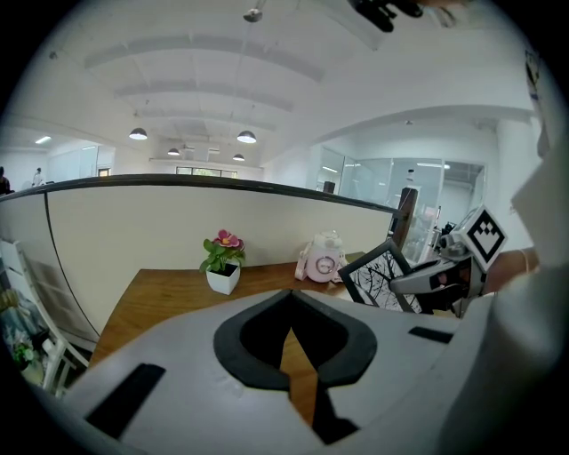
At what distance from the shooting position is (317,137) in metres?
2.403

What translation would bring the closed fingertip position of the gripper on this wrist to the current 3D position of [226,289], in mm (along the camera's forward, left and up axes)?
(181, 157, -106)

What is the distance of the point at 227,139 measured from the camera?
435.5 cm

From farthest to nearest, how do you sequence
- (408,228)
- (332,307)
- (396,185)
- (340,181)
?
(340,181) → (396,185) → (408,228) → (332,307)

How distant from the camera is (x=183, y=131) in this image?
11.241ft

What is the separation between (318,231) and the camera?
527 mm

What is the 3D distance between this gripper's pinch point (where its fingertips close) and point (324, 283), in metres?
0.348

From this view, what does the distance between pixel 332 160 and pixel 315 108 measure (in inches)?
57.20

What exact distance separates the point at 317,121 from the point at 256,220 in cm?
291.7

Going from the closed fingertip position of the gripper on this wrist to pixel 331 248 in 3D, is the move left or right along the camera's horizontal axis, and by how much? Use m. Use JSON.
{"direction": "right", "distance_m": 0.118}

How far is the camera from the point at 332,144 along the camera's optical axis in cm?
309.4

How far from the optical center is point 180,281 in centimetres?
29.7

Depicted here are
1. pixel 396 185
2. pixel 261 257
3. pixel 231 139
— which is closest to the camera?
pixel 261 257

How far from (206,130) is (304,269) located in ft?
18.104

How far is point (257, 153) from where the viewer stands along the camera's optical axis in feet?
15.860

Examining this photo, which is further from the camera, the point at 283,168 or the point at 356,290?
the point at 283,168

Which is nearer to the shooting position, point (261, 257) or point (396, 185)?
point (261, 257)

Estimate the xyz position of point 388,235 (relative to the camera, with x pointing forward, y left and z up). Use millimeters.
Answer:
(1010, -893, -103)

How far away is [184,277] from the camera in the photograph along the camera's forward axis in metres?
0.314

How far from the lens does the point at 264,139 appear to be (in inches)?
168.40

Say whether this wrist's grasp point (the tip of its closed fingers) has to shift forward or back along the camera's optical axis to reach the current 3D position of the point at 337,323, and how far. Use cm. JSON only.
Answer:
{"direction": "back", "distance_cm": 5.2}

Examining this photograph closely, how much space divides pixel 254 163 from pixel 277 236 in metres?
5.351

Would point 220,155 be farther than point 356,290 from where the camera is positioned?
Yes

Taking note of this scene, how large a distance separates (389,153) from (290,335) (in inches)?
161.30

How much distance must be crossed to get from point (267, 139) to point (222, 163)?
1911 millimetres

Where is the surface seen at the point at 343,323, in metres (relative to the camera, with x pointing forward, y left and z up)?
(0.056, -0.029, -0.051)

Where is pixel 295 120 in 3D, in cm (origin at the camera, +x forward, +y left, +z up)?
(292.6, -21.3, 267.5)
